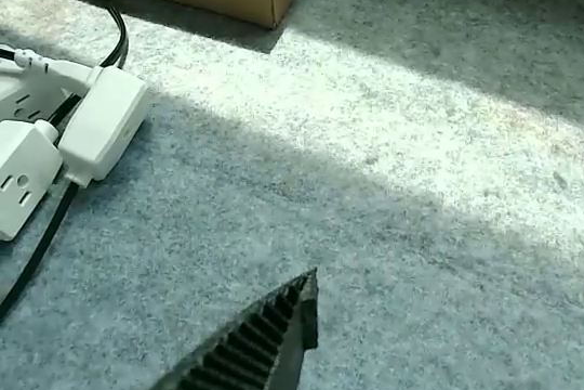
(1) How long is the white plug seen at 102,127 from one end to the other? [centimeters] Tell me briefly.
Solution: I make the white plug seen at 102,127 about 5.4 cm.
